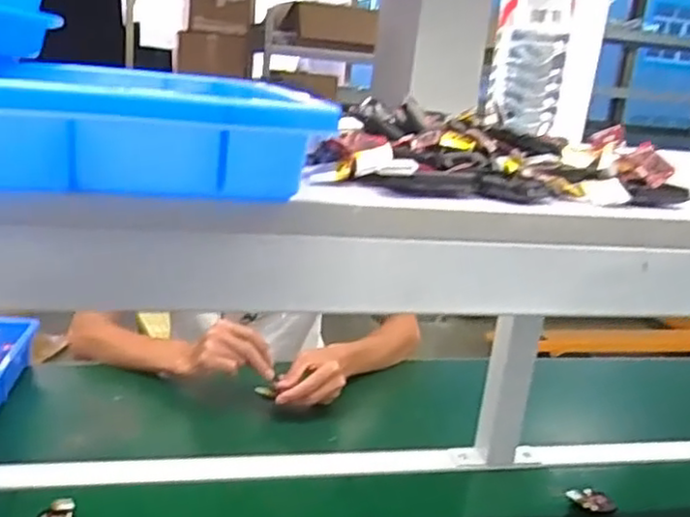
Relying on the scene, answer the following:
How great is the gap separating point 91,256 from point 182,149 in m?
0.07

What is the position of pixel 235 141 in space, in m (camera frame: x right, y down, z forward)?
(-0.046, -0.048, 0.284)

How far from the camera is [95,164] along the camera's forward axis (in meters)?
0.28

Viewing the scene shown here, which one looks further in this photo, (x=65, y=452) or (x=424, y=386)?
(x=424, y=386)

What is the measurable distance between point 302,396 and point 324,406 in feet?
0.19

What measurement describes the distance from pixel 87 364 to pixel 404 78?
1.92 meters

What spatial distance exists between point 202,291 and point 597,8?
0.63m

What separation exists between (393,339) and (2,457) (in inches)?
23.38

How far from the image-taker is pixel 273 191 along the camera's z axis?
303 mm

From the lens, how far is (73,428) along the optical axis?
0.85 metres

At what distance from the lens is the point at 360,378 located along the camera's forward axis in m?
1.13

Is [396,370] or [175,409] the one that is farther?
[396,370]

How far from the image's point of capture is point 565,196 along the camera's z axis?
39.2 centimetres

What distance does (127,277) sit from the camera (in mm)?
307

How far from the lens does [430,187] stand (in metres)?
0.36

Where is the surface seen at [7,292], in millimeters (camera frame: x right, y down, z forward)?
(-149, 15, 292)

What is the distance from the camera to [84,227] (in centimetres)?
29.9

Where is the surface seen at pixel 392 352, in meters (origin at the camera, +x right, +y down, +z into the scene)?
(0.074, 0.151, 1.098)

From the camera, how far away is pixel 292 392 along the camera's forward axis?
3.020ft

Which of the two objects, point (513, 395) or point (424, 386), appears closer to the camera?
point (513, 395)

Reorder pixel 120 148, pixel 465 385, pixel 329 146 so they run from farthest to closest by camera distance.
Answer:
pixel 465 385 > pixel 329 146 > pixel 120 148

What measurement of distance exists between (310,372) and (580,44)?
1.708 feet

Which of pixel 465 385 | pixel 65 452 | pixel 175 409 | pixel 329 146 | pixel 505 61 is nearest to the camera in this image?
pixel 329 146
